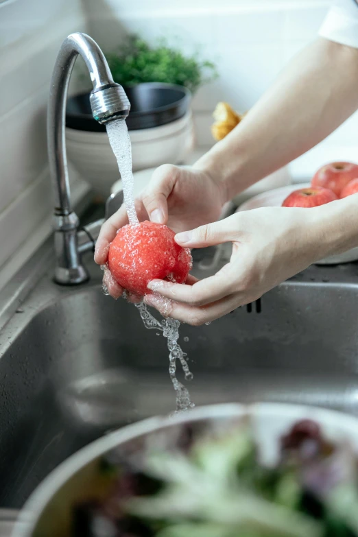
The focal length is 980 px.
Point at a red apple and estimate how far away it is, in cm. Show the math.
Position in the image: (309, 197)
Endpoints: (283, 201), (335, 195)
Size in pixels = √((335 − 283)² + (201 − 195)²) = 52 px
Real size ≈ 6.6 cm
Distance = focal length × real size ÷ size in pixels = 980 × 6.6 ÷ 52 = 124.4 cm
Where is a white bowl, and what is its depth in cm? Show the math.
Position in the image: (142, 150)
Endpoints: (71, 162), (193, 136)
Size in pixels = √((193 − 71)² + (162 − 136)²) = 125 px
Real size ≈ 17.1 cm
Distance = focal length × real size ÷ size in pixels = 980 × 17.1 ÷ 125 = 134.1 cm
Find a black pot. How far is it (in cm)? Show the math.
Position in the image: (141, 107)
Endpoints: (66, 116), (191, 97)
Size in pixels = √((191 − 66)² + (116 − 97)²) = 126 px
Real size ≈ 18.0 cm
Distance = focal length × real size ÷ size in pixels = 980 × 18.0 ÷ 126 = 140.0 cm
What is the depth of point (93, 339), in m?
1.232
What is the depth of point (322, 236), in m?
1.019
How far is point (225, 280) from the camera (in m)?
0.988
